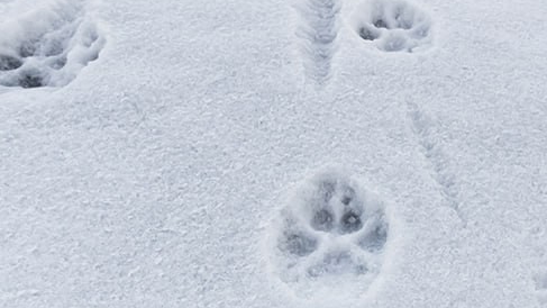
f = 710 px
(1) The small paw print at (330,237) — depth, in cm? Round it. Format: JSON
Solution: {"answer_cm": 42}
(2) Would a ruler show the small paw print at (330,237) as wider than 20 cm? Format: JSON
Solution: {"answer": false}
